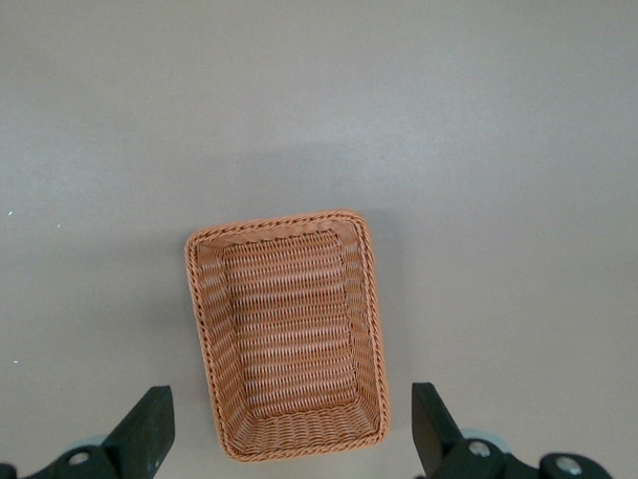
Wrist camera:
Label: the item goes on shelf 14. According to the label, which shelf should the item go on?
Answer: Shelf 14
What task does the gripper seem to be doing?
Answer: Approaching a basket, perhaps to grasp it
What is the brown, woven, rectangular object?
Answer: It is an empty wicker-style basket.
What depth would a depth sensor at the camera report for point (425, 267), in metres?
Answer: About 0.593 m.
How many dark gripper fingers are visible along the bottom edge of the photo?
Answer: There are two gripper fingers.
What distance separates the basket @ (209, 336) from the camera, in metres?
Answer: About 0.535 m.
